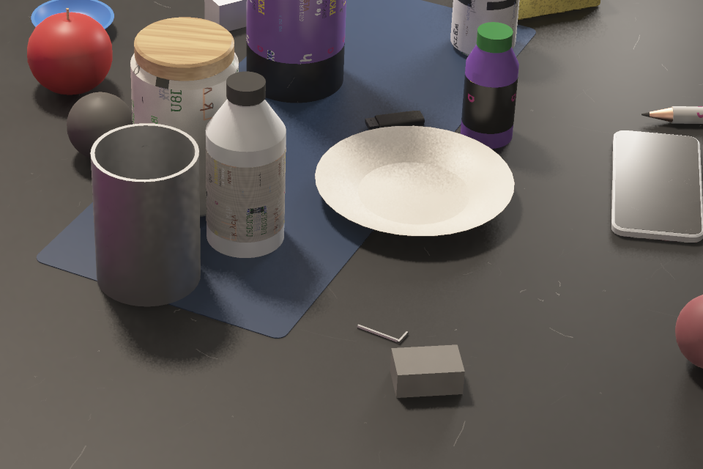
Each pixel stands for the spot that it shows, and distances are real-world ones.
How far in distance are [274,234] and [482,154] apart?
21.3cm

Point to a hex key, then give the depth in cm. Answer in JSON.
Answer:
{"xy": [383, 335], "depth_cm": 150.9}

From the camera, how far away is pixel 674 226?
1630 mm

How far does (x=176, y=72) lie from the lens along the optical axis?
154.7cm

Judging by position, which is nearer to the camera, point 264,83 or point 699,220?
point 264,83

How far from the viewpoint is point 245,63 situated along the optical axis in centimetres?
183.5

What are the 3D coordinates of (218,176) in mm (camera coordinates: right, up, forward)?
(-103, 44, 1551)

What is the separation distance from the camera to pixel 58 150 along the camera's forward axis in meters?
1.71

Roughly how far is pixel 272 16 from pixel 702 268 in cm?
43.3

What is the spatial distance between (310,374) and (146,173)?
0.21 metres

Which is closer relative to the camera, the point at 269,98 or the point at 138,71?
the point at 138,71

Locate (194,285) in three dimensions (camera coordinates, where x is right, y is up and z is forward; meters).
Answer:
(-0.121, -0.039, 1.548)

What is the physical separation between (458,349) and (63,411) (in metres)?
0.29

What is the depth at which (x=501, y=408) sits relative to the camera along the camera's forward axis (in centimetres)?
144.7

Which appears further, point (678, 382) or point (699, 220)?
point (699, 220)

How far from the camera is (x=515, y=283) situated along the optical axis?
1.57 metres

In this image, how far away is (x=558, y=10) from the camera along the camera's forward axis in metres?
1.93

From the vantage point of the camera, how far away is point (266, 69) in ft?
5.81

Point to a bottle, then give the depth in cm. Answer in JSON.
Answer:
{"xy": [245, 171], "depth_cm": 153.9}
